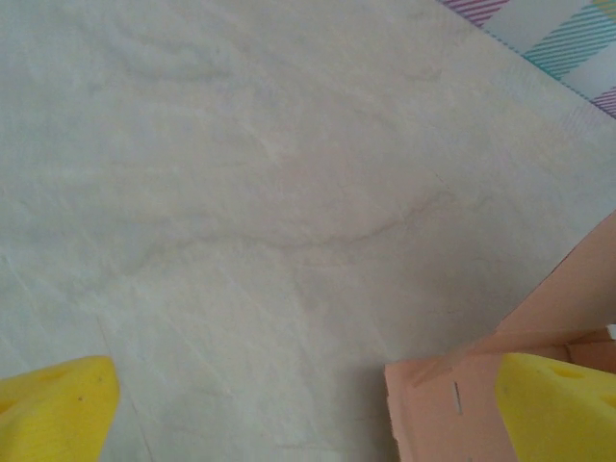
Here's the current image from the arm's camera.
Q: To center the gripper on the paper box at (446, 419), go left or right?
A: The paper box at (446, 419)? right.
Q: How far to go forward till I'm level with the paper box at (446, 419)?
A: About 9.4 centimetres along the axis.
